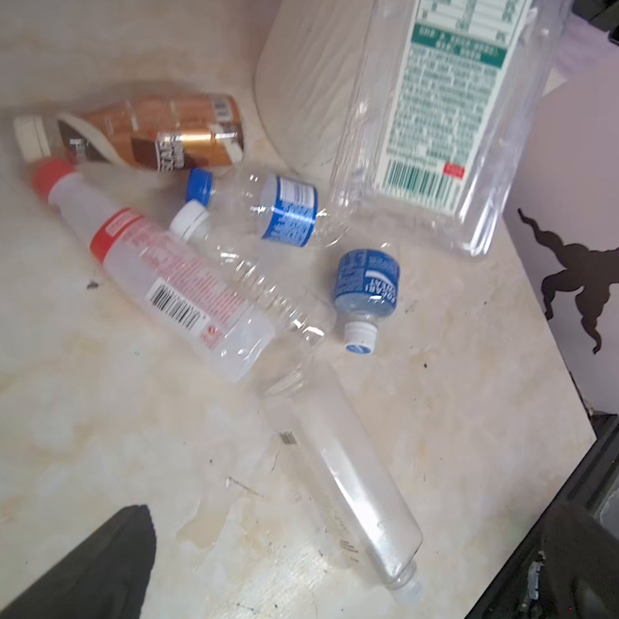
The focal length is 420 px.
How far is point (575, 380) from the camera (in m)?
0.72
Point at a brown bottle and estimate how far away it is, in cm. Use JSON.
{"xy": [156, 132], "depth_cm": 32.9}
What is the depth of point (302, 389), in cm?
34.5
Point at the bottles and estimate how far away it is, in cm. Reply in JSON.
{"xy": [250, 255], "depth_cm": 40.4}
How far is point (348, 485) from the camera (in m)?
0.34
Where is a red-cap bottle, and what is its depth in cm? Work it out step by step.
Pixel: (169, 275)
Edge pixels: (33, 171), (260, 354)
Apparent size = √((260 − 33)² + (354 − 171)²) = 292 px
Real size ≈ 20.5 cm
Distance from the camera = focal length × real size / apparent size = 420 × 20.5 / 292 = 29.5 cm
